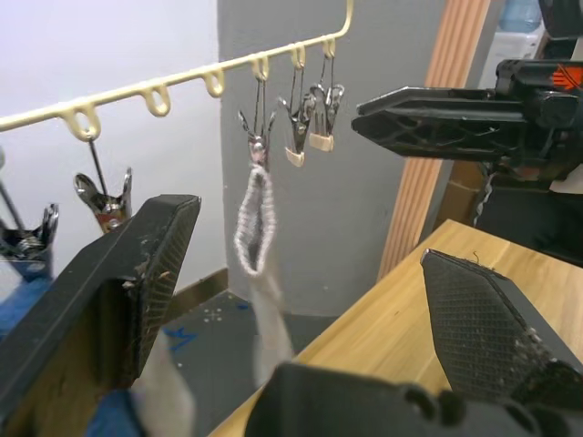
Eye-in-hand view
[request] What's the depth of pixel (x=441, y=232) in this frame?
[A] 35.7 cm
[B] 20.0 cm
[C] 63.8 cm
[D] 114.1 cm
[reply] [C] 63.8 cm
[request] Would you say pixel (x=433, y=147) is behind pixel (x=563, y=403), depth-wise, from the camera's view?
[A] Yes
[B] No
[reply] [A] Yes
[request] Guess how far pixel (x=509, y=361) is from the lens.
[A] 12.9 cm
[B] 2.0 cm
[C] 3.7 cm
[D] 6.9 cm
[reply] [D] 6.9 cm
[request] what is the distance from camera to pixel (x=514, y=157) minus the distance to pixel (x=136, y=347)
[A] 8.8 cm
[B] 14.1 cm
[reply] [A] 8.8 cm
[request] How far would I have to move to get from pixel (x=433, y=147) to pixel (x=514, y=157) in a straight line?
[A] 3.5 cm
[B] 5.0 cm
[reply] [A] 3.5 cm
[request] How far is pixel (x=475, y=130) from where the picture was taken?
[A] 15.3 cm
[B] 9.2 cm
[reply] [A] 15.3 cm
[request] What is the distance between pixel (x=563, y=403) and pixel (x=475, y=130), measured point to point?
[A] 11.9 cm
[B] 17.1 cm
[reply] [A] 11.9 cm
